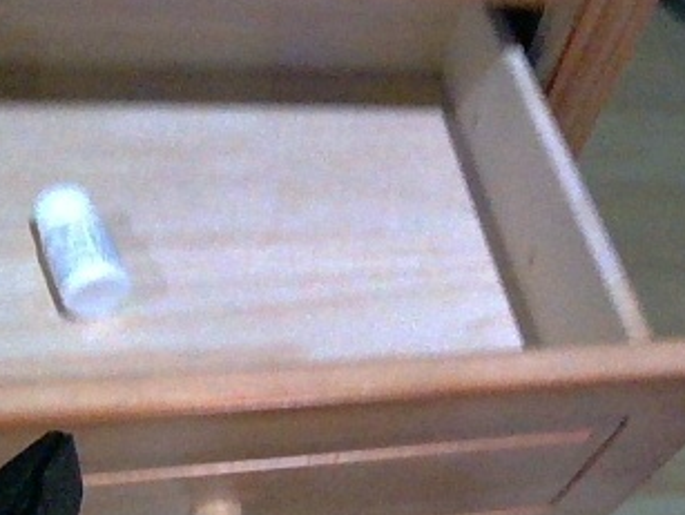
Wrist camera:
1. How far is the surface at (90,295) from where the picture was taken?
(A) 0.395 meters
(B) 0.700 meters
A
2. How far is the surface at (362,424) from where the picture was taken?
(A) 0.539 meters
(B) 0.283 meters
B
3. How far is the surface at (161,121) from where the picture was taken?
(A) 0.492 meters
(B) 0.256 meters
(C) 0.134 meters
A
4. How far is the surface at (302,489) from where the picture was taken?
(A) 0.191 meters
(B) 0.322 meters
B
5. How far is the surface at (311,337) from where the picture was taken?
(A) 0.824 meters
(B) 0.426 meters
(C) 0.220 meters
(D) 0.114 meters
B
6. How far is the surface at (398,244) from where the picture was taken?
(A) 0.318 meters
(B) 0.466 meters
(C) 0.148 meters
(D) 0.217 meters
B
